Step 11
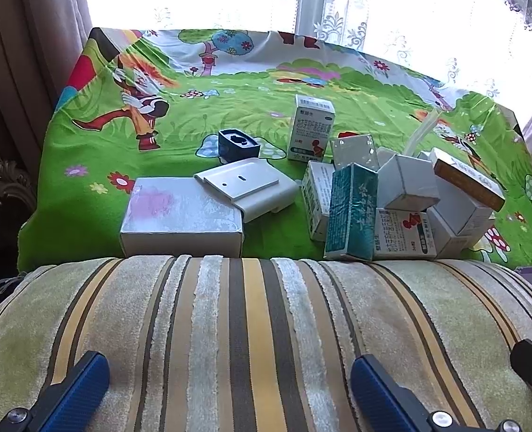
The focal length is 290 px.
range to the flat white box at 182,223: 20 centimetres.
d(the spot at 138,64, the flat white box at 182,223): 39 centimetres.
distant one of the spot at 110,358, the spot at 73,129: The spot at 73,129.
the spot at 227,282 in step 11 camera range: 14 centimetres.
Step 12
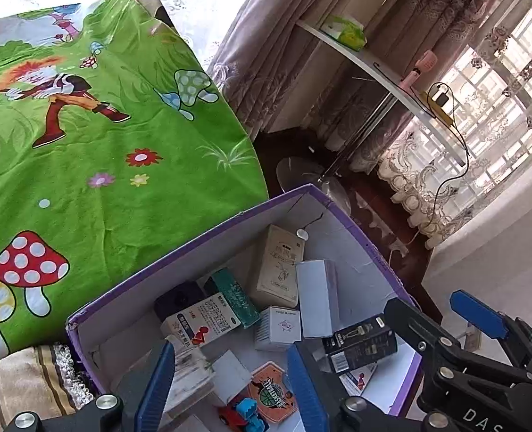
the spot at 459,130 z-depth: 113 centimetres.
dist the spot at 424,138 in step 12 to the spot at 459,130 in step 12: 25 centimetres.
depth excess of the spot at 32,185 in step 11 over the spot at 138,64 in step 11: 15 centimetres.
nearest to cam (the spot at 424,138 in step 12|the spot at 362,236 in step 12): The spot at 362,236 in step 12.
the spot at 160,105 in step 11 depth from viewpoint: 41 centimetres.
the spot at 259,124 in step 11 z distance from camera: 38 centimetres.
